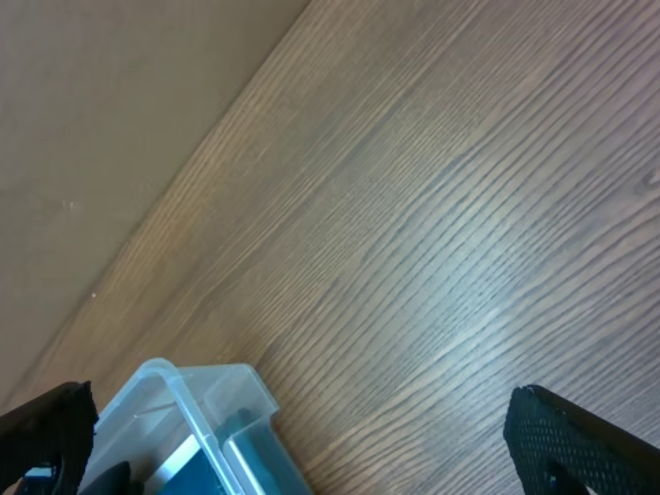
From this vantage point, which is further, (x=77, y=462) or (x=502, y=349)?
(x=502, y=349)

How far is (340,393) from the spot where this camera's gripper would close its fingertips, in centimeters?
37.5

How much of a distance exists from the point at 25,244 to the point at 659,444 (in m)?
0.643

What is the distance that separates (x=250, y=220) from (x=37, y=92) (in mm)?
245

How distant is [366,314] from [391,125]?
19.0cm

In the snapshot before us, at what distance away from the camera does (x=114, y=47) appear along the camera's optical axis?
0.414 metres

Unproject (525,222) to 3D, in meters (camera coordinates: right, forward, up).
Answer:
(0.167, 0.393, 0.022)

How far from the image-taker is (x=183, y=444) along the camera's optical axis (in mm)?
523

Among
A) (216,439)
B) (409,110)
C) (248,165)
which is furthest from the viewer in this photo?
(248,165)

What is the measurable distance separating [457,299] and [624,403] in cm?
14.4

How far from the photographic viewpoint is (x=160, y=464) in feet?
1.755

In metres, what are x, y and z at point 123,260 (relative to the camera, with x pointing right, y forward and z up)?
(-0.291, 0.606, -0.018)

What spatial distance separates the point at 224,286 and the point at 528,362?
0.327 m

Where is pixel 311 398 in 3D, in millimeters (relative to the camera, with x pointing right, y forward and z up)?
(-20, 465, -157)

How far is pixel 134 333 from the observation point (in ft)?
1.920

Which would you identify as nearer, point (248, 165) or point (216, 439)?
point (216, 439)

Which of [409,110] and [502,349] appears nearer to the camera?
[502,349]

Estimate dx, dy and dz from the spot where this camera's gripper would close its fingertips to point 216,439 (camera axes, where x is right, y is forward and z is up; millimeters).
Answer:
(-86, 261, -121)

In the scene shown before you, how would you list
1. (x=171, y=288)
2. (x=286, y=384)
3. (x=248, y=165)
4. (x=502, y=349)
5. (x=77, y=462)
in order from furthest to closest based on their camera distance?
1. (x=171, y=288)
2. (x=248, y=165)
3. (x=286, y=384)
4. (x=502, y=349)
5. (x=77, y=462)

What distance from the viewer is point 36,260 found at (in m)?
0.533

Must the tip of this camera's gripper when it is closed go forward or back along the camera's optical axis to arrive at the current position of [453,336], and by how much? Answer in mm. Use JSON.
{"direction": "forward", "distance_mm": 316}

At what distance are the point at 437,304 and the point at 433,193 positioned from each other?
104mm

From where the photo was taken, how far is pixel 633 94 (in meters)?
0.367

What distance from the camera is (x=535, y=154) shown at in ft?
1.292

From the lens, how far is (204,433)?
352 mm

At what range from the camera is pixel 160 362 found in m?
0.382

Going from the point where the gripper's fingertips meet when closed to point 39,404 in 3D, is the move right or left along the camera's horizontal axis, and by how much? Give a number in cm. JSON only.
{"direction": "left", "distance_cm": 4.5}
